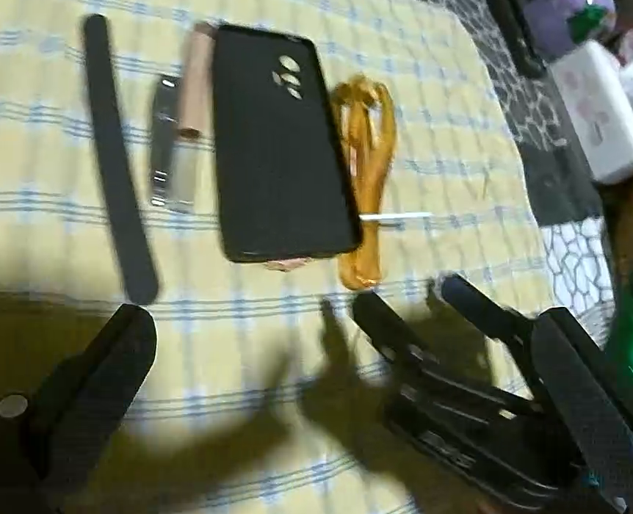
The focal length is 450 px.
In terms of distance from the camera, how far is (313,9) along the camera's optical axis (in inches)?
12.35

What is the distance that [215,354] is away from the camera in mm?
215

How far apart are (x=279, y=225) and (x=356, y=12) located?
21.7 cm

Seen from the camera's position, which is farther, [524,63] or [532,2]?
[532,2]

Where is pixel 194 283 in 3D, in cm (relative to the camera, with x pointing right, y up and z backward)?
(-6.0, -1.4, -21.9)

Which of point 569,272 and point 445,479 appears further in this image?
point 569,272

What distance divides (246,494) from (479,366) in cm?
18.3

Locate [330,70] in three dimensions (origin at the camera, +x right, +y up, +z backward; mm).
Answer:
(9, 134, -306)

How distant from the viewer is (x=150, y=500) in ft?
0.58

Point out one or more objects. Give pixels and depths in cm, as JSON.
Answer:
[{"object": "long black strip", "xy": [116, 155], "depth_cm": 21.2}, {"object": "tan tube", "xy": [197, 81], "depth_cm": 23.6}, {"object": "black phone case", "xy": [277, 140], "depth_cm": 26.3}, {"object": "small metal clipper", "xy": [164, 140], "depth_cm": 22.3}]

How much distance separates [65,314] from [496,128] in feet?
1.27

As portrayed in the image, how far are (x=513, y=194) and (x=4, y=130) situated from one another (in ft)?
1.27

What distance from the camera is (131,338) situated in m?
0.10

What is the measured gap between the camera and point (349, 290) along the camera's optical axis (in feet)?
0.87

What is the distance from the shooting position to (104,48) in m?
0.22

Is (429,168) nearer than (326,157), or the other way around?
(326,157)

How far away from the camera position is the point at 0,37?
183 mm

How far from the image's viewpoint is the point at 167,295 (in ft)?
0.69
